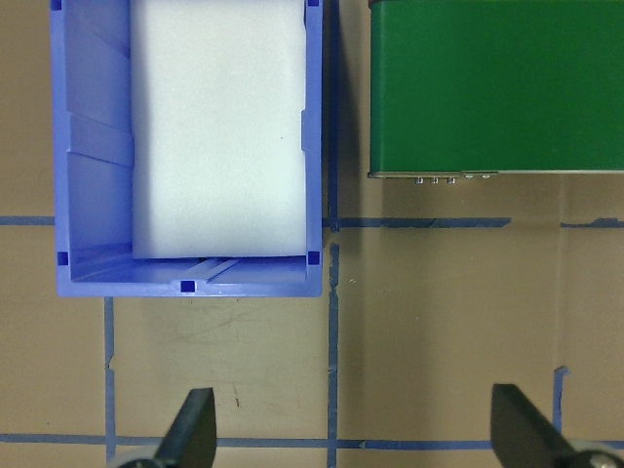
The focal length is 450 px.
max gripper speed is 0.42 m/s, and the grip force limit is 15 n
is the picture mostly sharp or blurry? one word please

sharp

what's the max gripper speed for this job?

the max gripper speed is 0.42 m/s.

How far is the white foam liner @ [215, 126] to point [499, 163]? A rough figure will do. Use a full sentence.

In the real scene, the white foam liner @ [215, 126] and point [499, 163] are separated by 27 cm, point to point.

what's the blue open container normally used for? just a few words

holding or storing items

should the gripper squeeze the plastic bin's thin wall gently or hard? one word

gently

